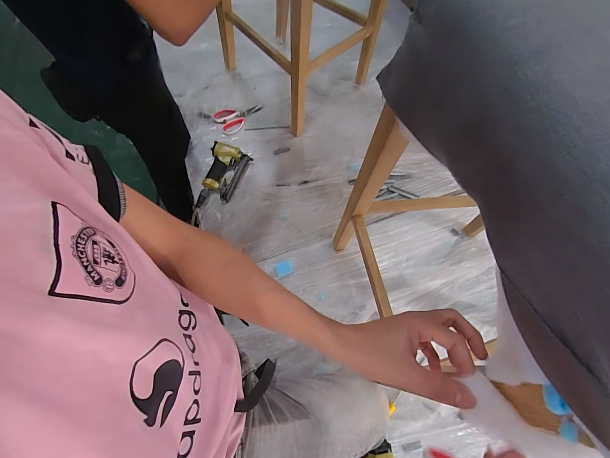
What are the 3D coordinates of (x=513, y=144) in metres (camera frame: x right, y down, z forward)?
(0.144, -0.058, 0.200)

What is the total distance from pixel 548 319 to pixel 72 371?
0.30 meters

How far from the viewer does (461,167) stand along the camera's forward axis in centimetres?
25.3

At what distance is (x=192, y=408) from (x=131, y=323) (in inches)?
5.14

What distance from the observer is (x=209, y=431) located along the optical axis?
0.33 metres

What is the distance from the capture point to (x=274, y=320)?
33.4 cm

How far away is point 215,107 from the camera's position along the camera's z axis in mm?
1097

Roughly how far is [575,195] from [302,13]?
76.1cm

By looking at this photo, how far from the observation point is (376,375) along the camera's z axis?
10.86 inches

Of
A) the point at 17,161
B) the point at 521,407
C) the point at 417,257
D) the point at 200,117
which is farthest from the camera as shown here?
the point at 200,117

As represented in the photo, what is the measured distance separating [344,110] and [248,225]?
581mm

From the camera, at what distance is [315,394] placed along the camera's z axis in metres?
0.56

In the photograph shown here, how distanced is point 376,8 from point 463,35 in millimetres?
858

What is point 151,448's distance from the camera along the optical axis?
0.22 metres

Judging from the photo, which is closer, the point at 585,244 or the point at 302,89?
the point at 585,244

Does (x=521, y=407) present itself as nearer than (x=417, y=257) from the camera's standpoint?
Yes

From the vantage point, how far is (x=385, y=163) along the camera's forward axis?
1.544 ft

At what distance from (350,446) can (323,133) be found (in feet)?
2.98

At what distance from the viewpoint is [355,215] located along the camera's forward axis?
0.65m

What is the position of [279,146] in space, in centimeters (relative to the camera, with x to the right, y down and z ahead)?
(-9.1, -29.4, 102.2)

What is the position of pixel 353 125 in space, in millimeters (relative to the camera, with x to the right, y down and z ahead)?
(176, -377, 1054)

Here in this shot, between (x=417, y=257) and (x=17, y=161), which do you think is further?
(x=417, y=257)

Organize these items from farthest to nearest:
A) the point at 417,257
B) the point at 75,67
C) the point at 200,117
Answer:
the point at 200,117 > the point at 417,257 > the point at 75,67
